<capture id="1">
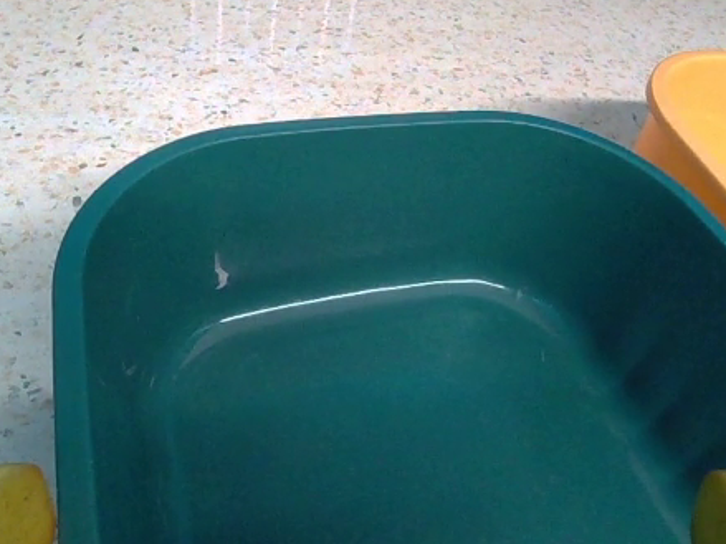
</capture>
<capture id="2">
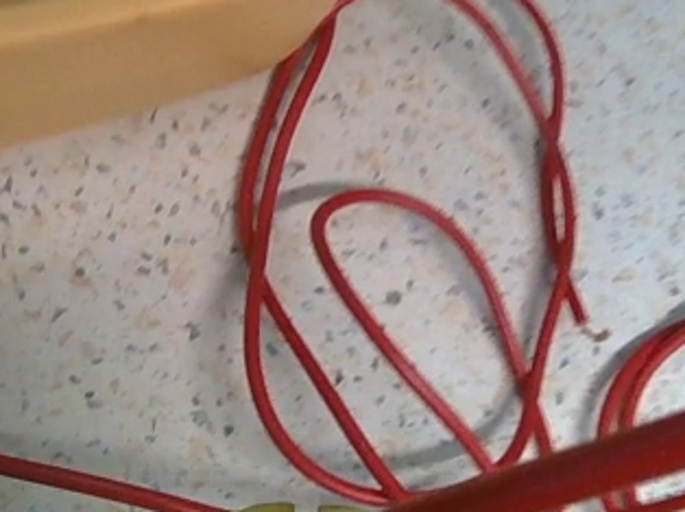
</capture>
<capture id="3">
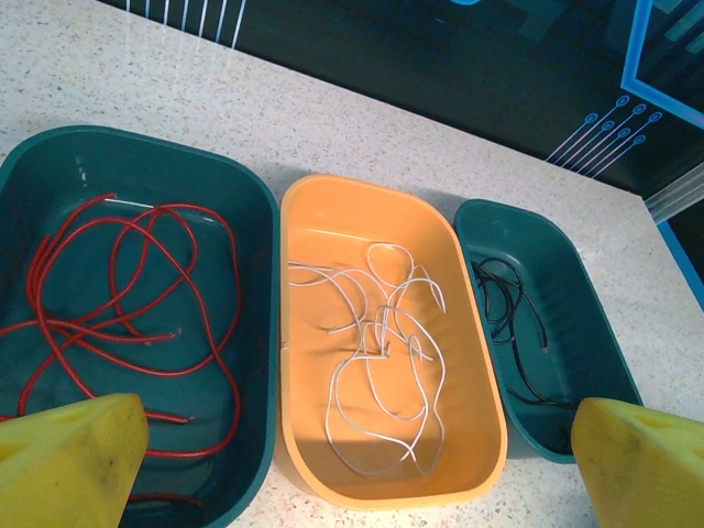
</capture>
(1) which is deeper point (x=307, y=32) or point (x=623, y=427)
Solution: point (x=307, y=32)
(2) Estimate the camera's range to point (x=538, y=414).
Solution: roughly 15.8 inches
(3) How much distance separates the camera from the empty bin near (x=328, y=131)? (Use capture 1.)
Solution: roughly 6.7 inches
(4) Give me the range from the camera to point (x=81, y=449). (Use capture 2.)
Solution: roughly 6.2 inches
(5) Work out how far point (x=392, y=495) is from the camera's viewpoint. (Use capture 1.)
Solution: roughly 6.7 inches
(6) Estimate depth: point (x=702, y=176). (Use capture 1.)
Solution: roughly 7.6 inches
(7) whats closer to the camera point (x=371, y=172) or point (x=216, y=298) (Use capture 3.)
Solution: point (x=216, y=298)
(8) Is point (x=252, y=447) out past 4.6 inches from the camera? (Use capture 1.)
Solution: yes
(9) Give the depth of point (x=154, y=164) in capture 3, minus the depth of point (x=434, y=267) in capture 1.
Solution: 3.6 inches
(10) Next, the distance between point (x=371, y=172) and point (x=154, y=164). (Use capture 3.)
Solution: roughly 9.5 inches
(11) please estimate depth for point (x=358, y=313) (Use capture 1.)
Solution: roughly 8.2 inches
